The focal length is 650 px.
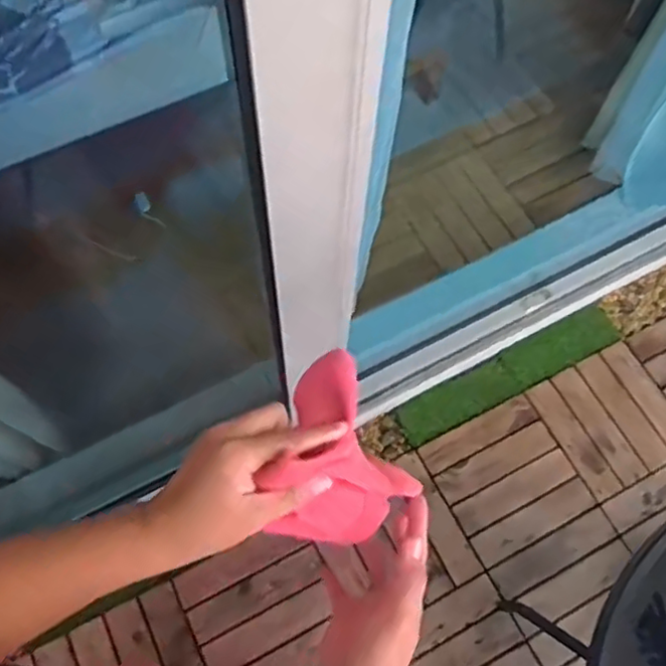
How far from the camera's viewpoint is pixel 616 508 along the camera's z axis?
1.397m

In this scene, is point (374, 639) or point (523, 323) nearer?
point (374, 639)

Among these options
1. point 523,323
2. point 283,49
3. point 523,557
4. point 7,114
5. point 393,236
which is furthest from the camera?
point 393,236

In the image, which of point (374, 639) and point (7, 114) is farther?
point (7, 114)

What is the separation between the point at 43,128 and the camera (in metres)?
1.302

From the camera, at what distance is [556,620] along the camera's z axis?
1.313 m

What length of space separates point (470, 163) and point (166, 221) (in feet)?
2.594

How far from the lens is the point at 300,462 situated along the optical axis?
43.5 centimetres

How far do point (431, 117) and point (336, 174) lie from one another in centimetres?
133.7

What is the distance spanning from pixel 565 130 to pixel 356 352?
2.699 feet

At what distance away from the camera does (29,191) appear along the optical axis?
55.51 inches

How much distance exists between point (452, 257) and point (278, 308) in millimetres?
1031

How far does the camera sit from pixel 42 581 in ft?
1.350

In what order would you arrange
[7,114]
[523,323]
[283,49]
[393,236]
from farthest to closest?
[393,236] > [523,323] > [7,114] > [283,49]

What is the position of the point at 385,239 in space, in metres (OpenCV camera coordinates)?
(0.136, -0.239, 1.675)

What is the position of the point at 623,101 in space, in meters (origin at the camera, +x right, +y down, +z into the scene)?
(0.638, -0.510, 1.432)

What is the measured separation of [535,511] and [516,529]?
58 mm

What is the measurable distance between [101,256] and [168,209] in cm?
19.7

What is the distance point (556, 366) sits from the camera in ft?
5.007

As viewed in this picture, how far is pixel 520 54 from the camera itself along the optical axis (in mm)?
1827

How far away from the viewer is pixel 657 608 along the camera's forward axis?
0.858 m

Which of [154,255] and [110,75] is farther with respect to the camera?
[154,255]

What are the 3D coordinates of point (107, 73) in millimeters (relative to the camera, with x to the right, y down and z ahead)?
(-438, -502, 1263)
